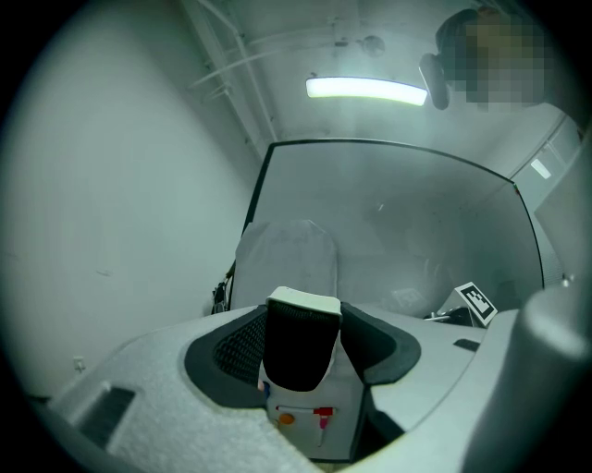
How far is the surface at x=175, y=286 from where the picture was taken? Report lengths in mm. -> about 974 mm
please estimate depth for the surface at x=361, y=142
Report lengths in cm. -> about 37.0 cm
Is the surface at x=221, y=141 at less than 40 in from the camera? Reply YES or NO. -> NO
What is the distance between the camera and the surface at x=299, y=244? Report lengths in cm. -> about 26.9 cm
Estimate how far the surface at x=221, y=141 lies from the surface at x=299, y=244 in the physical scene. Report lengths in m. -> about 2.175 m
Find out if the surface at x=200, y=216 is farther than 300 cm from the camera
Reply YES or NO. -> NO
